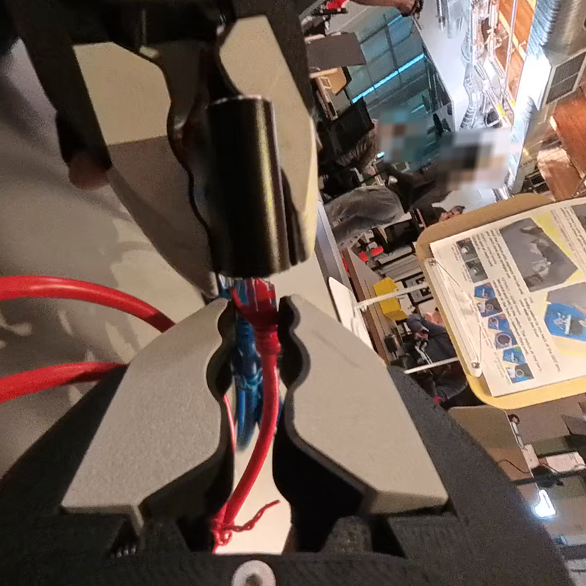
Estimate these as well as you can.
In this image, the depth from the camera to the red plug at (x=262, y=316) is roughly 12.5 cm.
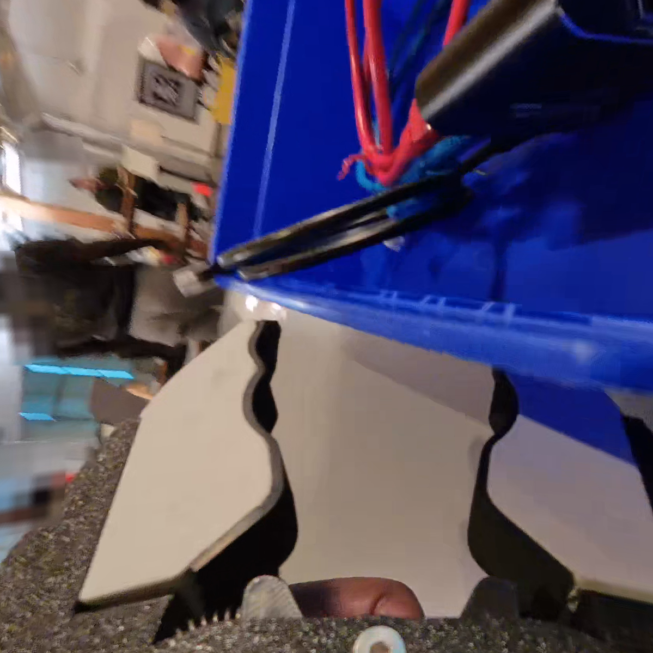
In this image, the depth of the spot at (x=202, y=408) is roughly 9.4 cm.
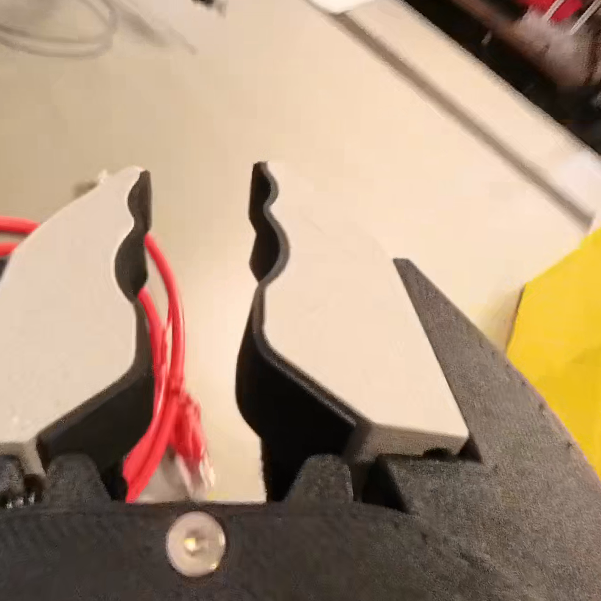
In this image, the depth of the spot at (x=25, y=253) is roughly 8.6 cm.
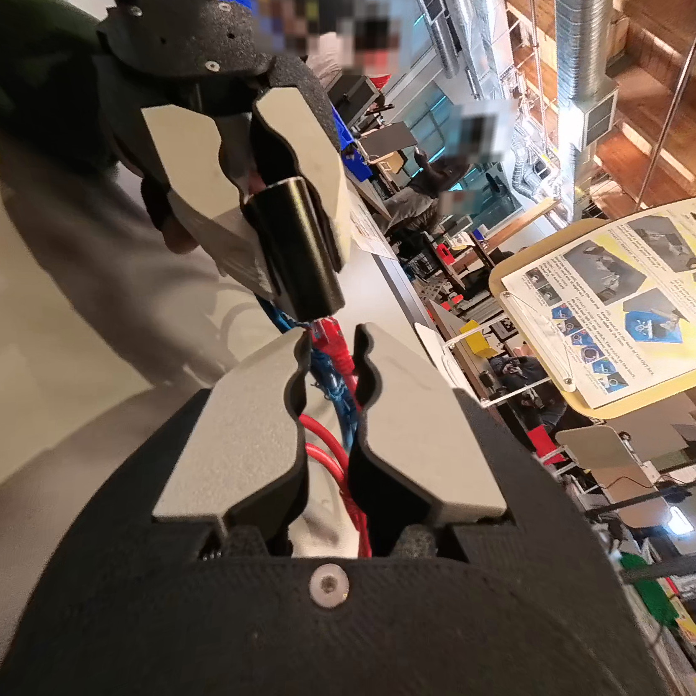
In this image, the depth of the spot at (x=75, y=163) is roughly 20.9 cm.
